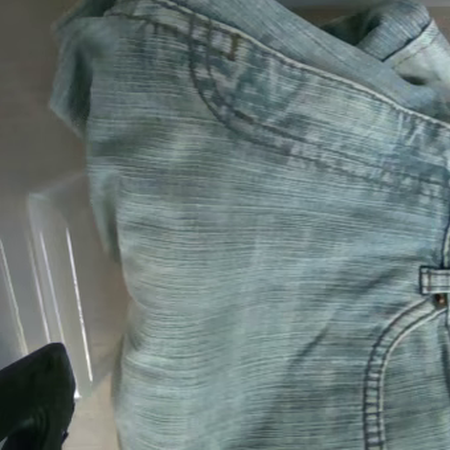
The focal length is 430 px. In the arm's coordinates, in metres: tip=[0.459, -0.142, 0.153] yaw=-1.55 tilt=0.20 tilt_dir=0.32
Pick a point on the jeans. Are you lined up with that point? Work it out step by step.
Jeans: pixel (328, 205)
Where the gripper would land: (296, 232)
Gap right in the picture ≈ 0.014 m
Gap up in the picture ≈ 0.011 m
Picture right, in the arm's axes = (cos(yaw), sin(yaw)) = (cos(-1.55), sin(-1.55)) = (0.021, -1.000)
Picture up, in the arm's axes = (-sin(yaw), cos(yaw)) = (1.000, 0.021)
Move = gap right × picture right + gap up × picture up = 0.014 × (0.021, -1.000) + 0.011 × (1.000, 0.021) = (0.011, -0.014) m
Goal = tip + move = (0.459, -0.142) + (0.011, -0.014) = (0.470, -0.156) m
Distance to move = √(0.011² + (-0.014)²) = 0.018 m
Lined up (within 0.02 m)? 0.018 < 0.02, so yes
